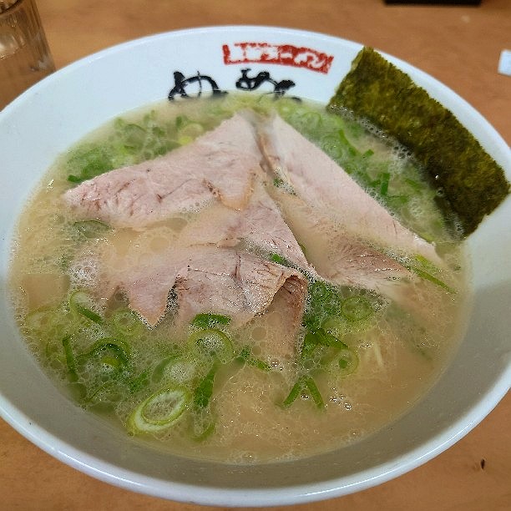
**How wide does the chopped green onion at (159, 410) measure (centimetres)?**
Roughly 1.2cm

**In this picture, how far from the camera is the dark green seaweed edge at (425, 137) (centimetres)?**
Roughly 33.1cm

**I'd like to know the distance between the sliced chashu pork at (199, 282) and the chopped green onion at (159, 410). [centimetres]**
Roughly 5.1cm

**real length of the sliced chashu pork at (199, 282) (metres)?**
Roughly 0.077m

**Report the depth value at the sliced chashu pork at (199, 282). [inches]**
Roughly 11.3in

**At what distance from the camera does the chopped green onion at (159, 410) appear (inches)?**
Roughly 10.3in

